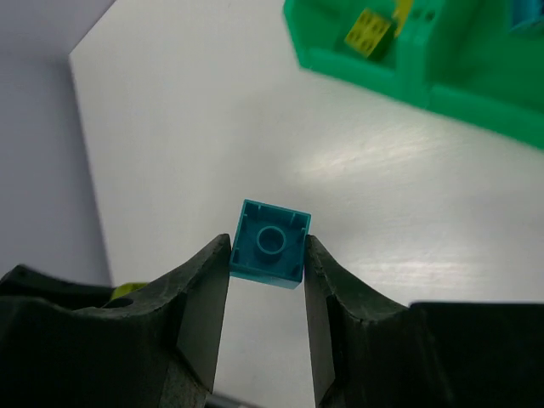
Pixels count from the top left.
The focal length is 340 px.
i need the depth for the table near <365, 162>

0.338 m.

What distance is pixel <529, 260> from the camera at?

0.260 m.

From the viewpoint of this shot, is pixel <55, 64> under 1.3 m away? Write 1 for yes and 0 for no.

1

